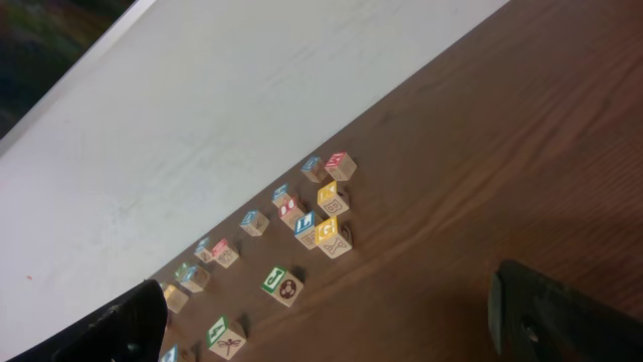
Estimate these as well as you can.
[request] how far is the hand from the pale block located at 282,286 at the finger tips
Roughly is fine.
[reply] 282 millimeters
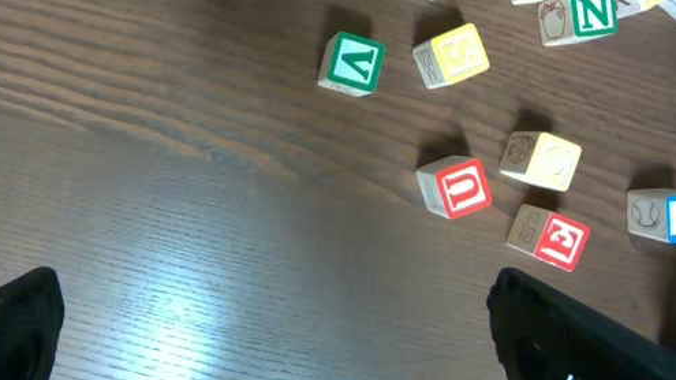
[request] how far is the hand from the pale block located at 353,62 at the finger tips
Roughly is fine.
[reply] 191 millimeters
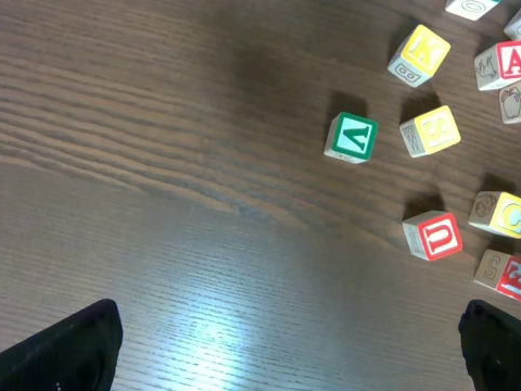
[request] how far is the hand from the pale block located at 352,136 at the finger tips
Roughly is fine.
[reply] 191 millimeters
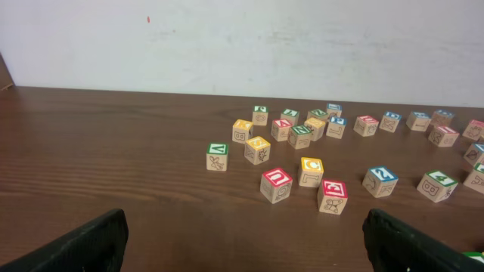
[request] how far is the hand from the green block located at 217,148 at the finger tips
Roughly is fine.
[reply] 278 millimeters
